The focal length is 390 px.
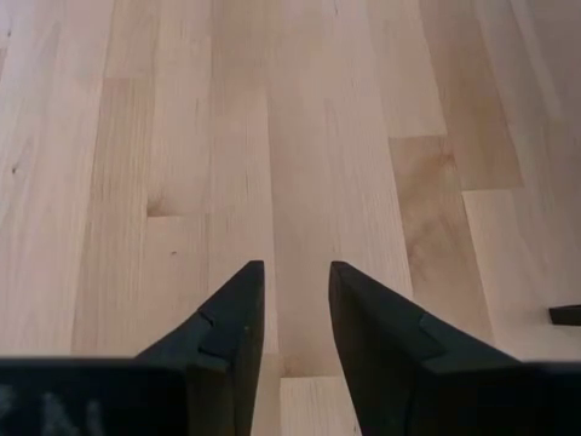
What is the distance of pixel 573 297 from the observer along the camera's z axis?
0.28 m

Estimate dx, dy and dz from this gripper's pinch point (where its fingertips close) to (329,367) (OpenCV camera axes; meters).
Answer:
(0.022, 0.079, 0.146)

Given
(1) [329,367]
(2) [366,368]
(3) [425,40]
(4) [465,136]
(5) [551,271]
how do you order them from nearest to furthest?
1. (2) [366,368]
2. (1) [329,367]
3. (5) [551,271]
4. (4) [465,136]
5. (3) [425,40]

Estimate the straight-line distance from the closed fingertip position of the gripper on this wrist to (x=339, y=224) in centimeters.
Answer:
18.2

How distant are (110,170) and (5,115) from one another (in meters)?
0.11

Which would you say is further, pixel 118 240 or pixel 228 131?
pixel 228 131

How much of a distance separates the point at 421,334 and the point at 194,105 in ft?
0.97

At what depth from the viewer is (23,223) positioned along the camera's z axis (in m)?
0.28

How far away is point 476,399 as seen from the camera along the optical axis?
0.158ft

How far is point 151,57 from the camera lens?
0.34 meters

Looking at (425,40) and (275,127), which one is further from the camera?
(425,40)

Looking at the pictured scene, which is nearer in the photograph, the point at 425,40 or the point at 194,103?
the point at 194,103

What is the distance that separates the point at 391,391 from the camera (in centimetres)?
6.9

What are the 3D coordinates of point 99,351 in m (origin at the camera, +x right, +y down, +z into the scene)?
(-0.129, 0.090, 0.255)

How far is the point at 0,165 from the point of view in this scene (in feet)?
0.98

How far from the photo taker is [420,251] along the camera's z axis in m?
0.28

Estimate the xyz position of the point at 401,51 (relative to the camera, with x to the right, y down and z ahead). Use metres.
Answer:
(0.095, -0.143, 0.341)

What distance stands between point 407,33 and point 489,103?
0.307 ft

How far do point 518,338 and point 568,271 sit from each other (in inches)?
2.40

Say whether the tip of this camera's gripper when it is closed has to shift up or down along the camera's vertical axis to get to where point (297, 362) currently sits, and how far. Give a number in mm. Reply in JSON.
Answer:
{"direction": "down", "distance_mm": 77}

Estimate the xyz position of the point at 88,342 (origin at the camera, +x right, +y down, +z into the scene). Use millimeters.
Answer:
(-137, 84, 257)

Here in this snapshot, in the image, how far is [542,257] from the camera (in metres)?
0.28

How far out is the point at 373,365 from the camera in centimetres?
7.7

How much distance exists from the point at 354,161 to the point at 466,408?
0.871ft

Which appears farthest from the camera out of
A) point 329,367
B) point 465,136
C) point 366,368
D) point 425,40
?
point 425,40

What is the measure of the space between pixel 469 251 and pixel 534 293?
4.9 centimetres

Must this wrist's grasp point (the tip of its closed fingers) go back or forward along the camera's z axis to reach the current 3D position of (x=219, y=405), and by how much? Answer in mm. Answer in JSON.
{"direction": "back", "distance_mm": 61}
